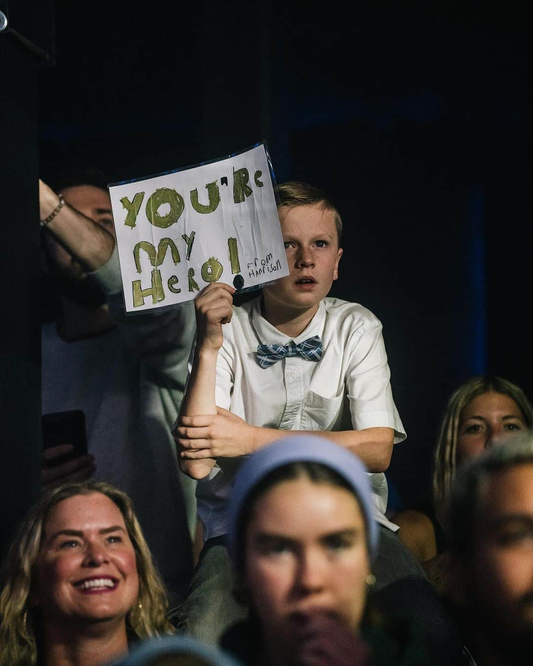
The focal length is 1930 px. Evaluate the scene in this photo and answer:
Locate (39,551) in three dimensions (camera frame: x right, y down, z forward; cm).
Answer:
(-60, 57, 507)

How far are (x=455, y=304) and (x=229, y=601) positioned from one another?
11.0 ft

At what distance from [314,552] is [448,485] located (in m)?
3.22

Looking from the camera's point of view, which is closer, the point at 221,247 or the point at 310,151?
the point at 221,247

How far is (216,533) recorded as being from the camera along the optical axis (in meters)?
5.43

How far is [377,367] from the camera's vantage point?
575 centimetres

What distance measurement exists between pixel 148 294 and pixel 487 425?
1.35 metres

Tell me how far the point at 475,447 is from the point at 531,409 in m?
0.35

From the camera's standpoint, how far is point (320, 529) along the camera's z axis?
124 inches

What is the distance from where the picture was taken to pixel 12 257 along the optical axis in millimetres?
6055

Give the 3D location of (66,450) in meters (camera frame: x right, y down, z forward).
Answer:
(-0.76, 0.45, 7.39)

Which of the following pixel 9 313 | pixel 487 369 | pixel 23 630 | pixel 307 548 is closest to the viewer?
pixel 307 548

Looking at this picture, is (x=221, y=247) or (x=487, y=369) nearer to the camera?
(x=221, y=247)

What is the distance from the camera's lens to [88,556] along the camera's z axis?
4891 millimetres

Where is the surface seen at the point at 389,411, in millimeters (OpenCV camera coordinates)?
(357, 228, 5605)

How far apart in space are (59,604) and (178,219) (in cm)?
132

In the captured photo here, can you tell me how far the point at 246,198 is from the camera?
556cm

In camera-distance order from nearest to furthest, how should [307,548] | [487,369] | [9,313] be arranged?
1. [307,548]
2. [9,313]
3. [487,369]

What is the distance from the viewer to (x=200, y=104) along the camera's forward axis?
317 inches

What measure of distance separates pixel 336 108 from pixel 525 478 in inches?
190

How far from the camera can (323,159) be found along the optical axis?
8.07m

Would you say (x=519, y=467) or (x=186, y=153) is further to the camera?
(x=186, y=153)

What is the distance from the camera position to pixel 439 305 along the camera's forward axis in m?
8.02
